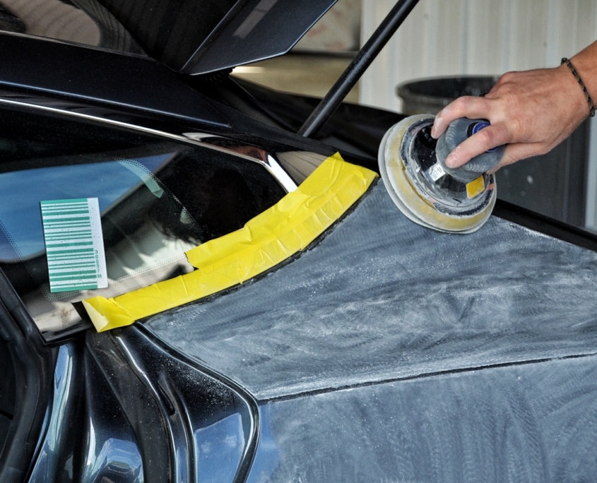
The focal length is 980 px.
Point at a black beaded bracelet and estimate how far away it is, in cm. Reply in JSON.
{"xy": [582, 85], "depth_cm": 111.7}
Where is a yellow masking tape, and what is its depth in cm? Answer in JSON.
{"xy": [246, 247], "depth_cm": 101.1}
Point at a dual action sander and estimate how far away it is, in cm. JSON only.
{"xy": [435, 178], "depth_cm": 104.1}
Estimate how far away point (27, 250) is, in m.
0.972
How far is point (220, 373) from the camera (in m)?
0.978
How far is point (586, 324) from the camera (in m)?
1.055
